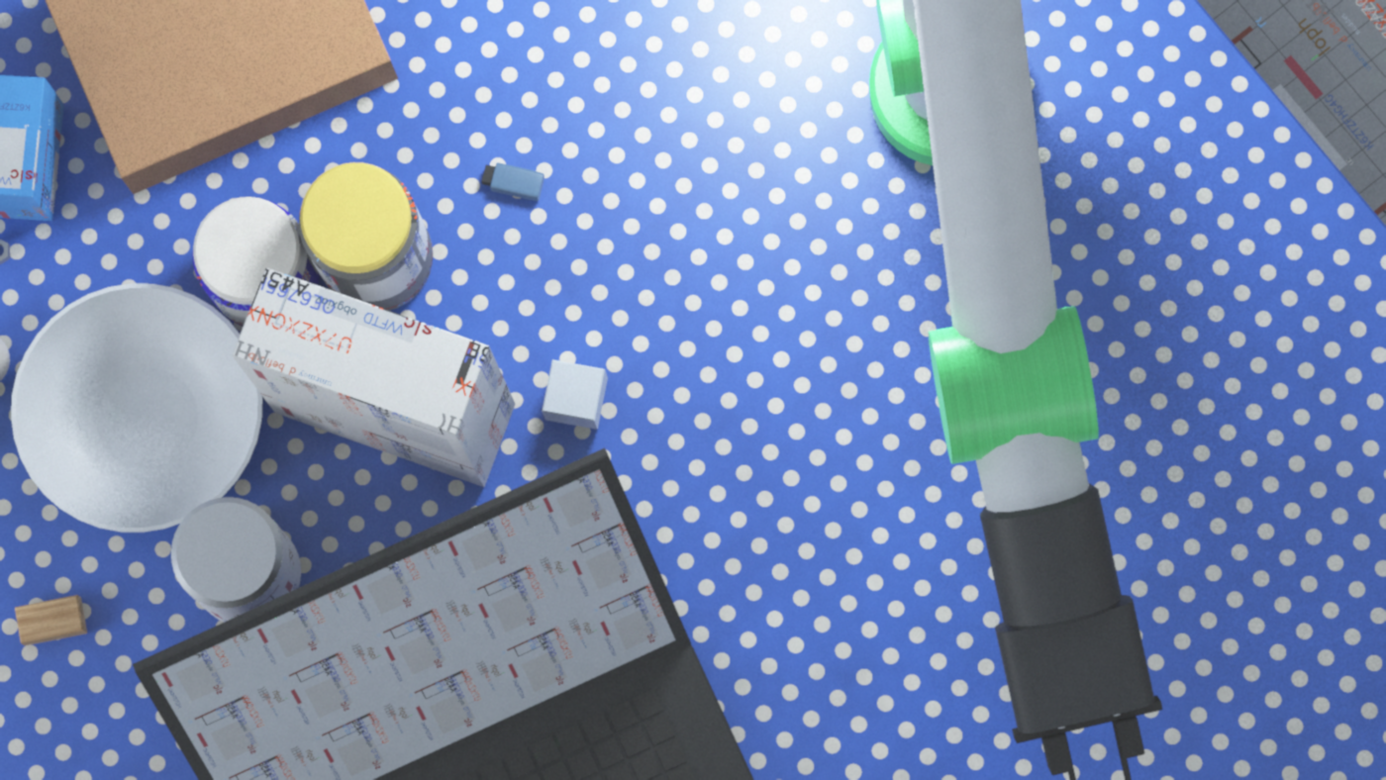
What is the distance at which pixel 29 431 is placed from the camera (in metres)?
3.267

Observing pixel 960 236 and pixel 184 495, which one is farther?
pixel 184 495

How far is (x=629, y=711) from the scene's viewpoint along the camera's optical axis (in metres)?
3.241

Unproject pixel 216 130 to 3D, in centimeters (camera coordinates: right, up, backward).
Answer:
(-32.5, 17.7, -327.8)

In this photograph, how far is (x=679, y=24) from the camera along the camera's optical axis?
3.334 meters

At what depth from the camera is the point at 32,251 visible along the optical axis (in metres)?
3.325

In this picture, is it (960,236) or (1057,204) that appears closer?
(960,236)

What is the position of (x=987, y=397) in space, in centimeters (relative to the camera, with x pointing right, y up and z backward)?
(17.3, -0.4, -283.1)

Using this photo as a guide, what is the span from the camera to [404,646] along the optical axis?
3.155m

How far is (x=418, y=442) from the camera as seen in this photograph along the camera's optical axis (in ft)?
10.415

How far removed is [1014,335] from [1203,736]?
0.505m

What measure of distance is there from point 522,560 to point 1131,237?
491 millimetres

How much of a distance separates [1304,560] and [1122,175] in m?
0.293

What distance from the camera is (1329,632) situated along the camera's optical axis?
10.645ft

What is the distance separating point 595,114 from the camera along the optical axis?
332.6 cm

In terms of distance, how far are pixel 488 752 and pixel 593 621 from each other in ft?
0.403

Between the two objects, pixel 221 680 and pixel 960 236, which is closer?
pixel 960 236
